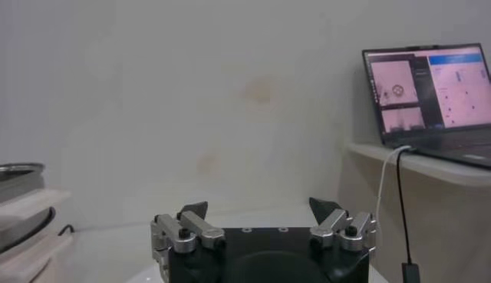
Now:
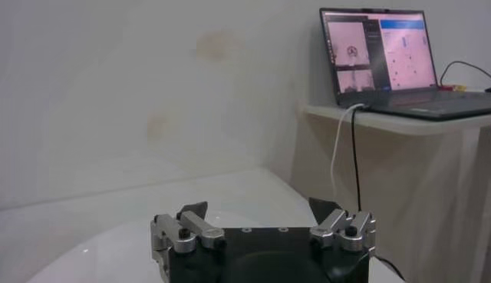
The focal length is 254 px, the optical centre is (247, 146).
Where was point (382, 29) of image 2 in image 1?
[431, 65]
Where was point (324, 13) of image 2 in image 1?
[366, 54]
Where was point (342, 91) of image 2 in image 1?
[388, 131]
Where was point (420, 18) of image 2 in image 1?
[476, 50]
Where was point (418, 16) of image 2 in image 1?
[474, 49]
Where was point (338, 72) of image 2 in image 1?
[383, 112]
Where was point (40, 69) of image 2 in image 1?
[117, 116]
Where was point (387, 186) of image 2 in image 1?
[446, 229]
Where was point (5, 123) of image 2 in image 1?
[89, 159]
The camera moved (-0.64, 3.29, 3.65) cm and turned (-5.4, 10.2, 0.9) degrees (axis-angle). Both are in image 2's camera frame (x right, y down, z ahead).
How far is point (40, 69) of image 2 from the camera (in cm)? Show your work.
Same point in image 1: (117, 116)
Lens distortion: small
Corrected for the turn = (117, 116) rotated by (5.4, -10.2, -0.9) degrees = (50, 89)
Parallax in y = 89 − 69 = 20 px
Pixels from centre = 89 − 146 = -57 px
Depth = (focal length × move down − pixels from centre × move ahead) / parallax = (254 × 3.29 − (-57) × 3.65) / 20 = (835.66 − (-208.05)) / 20 = 1043.71 / 20 = 52.2 cm
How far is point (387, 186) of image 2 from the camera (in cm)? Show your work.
Same point in image 1: (446, 229)
Lens distortion: small
Corrected for the turn = (446, 229) rotated by (5.4, -10.2, -0.9) degrees = (379, 193)
Parallax in x = 379 − 387 = -8 px, too small to triangulate
Estimated depth ≈ 81.6 cm
